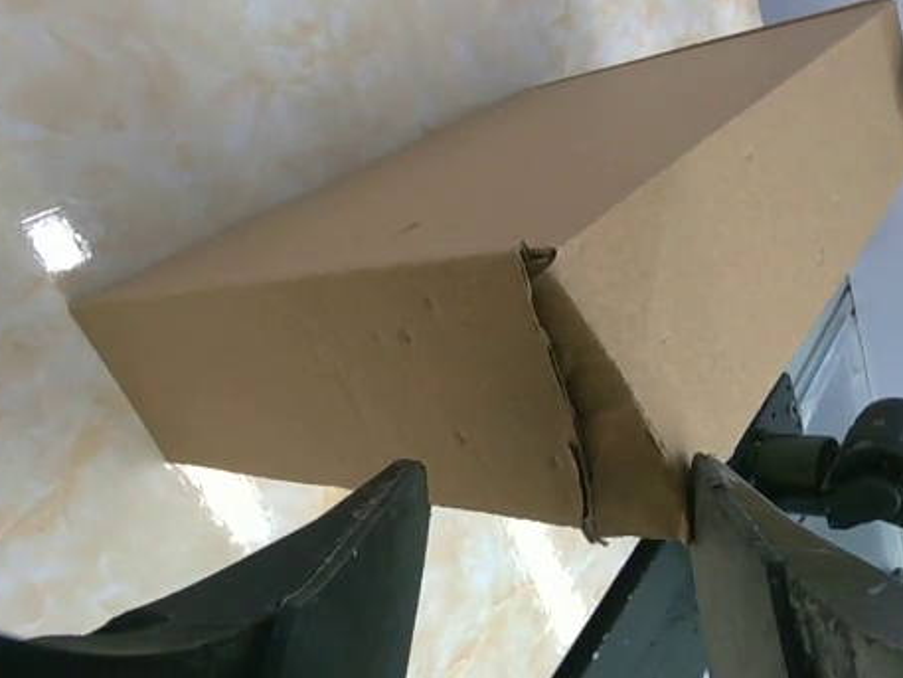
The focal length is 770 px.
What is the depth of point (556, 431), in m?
0.140
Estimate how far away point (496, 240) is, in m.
0.134
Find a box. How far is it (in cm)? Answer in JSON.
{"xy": [554, 299], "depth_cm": 12.6}
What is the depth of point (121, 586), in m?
0.247
